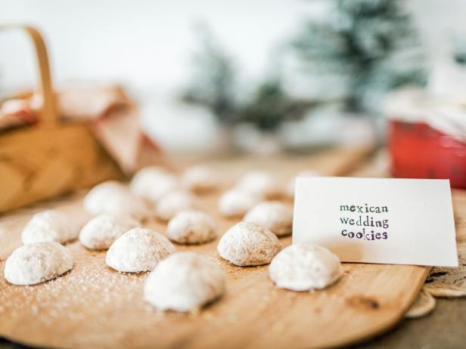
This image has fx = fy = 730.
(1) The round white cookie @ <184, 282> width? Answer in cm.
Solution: 3.9 cm
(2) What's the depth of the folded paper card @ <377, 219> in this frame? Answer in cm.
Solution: 39.9 cm
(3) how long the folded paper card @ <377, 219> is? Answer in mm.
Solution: 87 mm
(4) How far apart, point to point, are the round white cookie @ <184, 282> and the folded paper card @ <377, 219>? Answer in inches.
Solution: 4.6 in
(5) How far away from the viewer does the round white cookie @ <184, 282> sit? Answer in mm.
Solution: 350 mm
